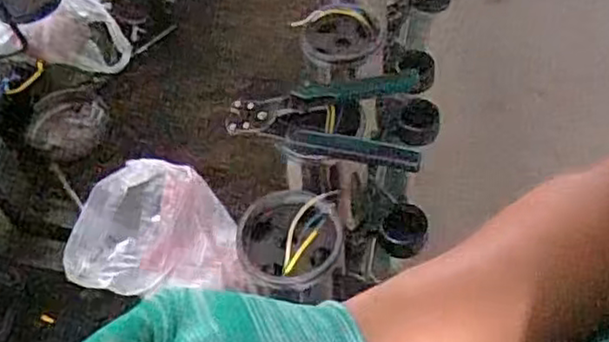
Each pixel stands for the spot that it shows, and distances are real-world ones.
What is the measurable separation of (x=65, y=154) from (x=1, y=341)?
241 millimetres

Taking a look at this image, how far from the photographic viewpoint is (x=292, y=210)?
1.957 feet

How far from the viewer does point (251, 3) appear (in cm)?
99.1

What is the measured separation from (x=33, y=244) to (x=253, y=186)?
0.268 metres

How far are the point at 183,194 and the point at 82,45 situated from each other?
371 mm

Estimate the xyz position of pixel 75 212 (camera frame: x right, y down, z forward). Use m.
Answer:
(-0.273, 0.047, 0.826)

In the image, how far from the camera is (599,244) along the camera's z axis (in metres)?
0.366

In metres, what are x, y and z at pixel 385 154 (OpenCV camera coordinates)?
(0.072, -0.016, 0.593)

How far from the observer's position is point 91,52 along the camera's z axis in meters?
0.894

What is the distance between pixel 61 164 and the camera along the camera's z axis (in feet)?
2.790

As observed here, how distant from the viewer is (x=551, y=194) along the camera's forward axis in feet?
1.349

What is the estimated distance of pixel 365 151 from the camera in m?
0.604

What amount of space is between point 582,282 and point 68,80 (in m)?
0.715

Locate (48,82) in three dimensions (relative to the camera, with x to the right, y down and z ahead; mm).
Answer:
(-325, -114, 867)

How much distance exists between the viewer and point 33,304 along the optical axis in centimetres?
74.8

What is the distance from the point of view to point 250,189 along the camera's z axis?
88.8cm

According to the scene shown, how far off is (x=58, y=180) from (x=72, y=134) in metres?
0.069

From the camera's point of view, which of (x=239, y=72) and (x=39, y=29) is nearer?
(x=39, y=29)

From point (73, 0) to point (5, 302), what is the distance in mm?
373
